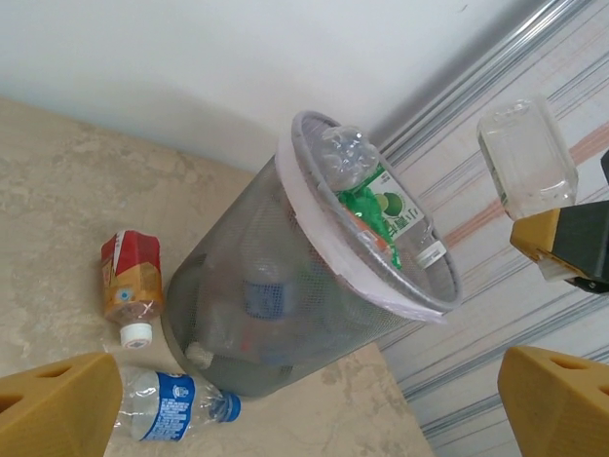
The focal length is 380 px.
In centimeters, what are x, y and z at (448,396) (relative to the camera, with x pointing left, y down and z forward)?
(-28.8, 33.4, 75.4)

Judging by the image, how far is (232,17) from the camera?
0.56 meters

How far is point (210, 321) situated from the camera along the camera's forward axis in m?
0.40

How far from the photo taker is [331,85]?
753 millimetres

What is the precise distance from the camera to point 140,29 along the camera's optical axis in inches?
20.51

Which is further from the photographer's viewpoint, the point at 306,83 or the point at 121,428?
the point at 306,83

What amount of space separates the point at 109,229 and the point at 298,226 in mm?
293

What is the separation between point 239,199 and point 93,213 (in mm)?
206

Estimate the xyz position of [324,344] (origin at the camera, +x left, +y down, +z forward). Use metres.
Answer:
(-0.020, 0.115, 0.377)

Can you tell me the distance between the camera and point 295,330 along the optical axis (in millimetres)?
366

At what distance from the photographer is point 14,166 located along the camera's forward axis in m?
0.45

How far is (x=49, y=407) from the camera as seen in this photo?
72mm

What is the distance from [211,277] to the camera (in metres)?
0.42

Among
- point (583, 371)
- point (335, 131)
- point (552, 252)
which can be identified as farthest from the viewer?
point (335, 131)

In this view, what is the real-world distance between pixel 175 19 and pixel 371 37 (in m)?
0.35

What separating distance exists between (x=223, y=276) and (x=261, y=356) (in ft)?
0.30

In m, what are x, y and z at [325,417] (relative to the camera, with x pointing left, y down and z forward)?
(-0.032, 0.279, 0.559)

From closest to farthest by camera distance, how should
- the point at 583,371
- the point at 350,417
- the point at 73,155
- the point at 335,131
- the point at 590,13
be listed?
the point at 583,371 < the point at 335,131 < the point at 73,155 < the point at 350,417 < the point at 590,13

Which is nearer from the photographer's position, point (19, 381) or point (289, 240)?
point (19, 381)

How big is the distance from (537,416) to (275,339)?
0.32m

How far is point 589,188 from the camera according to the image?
65.9cm

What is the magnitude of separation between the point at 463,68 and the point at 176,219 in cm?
67.9

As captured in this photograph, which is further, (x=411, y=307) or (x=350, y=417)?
(x=350, y=417)
